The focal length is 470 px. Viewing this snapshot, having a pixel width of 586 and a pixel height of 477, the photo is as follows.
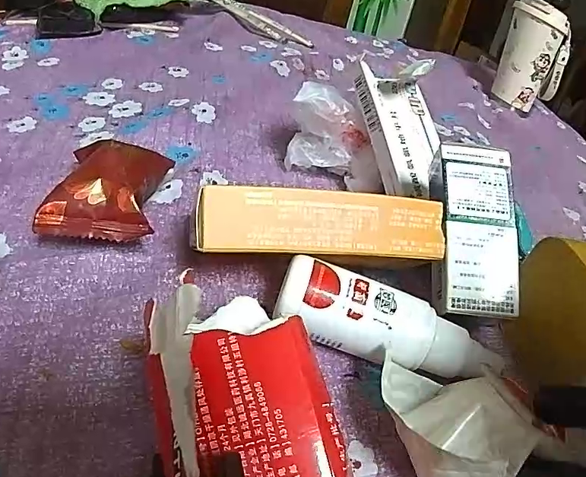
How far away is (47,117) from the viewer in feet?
0.898

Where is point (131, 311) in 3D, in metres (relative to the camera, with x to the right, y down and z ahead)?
(-0.061, 0.027, 0.168)

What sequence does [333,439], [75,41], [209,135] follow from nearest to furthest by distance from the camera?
[333,439] < [209,135] < [75,41]

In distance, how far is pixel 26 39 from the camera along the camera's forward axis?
15.04 inches

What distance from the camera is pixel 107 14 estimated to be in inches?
17.51

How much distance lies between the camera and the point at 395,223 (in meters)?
0.186

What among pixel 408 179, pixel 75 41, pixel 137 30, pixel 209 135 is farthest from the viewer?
pixel 137 30

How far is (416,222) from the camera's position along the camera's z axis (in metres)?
0.188

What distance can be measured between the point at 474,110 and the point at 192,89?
370 mm

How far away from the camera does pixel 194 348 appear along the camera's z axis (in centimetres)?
12.4

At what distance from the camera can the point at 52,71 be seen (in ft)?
1.094

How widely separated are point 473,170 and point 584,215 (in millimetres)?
309

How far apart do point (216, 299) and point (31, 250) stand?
0.275ft

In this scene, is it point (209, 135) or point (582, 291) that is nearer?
point (582, 291)

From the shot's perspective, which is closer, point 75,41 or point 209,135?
point 209,135

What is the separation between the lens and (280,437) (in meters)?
0.122

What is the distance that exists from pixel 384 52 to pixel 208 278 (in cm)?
57.0

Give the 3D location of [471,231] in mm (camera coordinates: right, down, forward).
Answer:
(78, -6, 194)

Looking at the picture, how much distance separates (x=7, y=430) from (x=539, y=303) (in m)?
0.230

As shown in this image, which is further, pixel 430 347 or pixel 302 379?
pixel 430 347

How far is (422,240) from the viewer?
189 millimetres

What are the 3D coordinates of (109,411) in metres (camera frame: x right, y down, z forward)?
(-0.059, 0.055, 0.135)

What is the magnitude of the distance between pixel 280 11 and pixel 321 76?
449 mm
